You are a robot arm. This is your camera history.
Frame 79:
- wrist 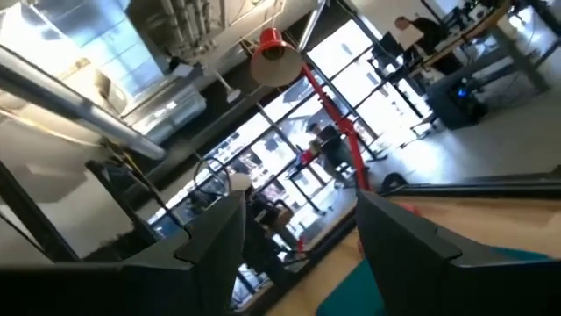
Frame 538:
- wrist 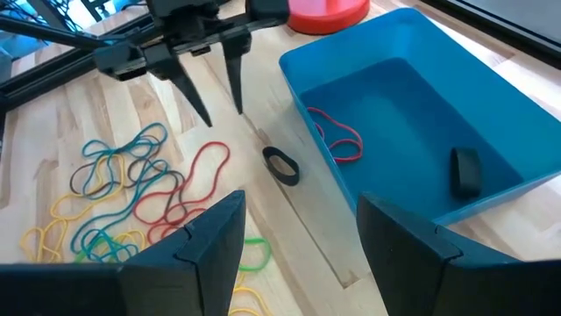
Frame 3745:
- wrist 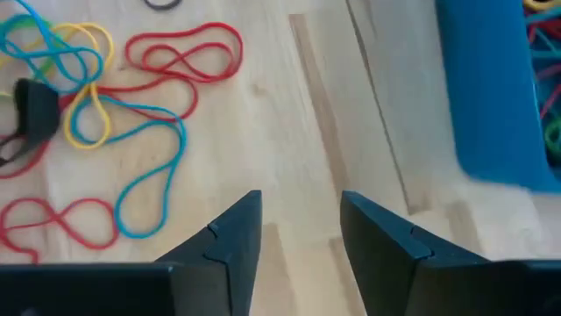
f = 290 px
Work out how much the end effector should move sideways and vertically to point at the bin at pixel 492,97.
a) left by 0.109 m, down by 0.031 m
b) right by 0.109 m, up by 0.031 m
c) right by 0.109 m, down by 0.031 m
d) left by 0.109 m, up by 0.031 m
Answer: b) right by 0.109 m, up by 0.031 m
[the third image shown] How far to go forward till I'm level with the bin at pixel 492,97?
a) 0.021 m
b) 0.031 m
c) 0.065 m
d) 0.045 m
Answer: c) 0.065 m
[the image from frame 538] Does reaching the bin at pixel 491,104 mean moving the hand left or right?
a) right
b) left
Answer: a) right
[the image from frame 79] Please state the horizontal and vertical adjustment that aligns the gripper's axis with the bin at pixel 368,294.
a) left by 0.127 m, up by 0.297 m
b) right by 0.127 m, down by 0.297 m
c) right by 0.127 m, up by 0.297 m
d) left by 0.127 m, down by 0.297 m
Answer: b) right by 0.127 m, down by 0.297 m
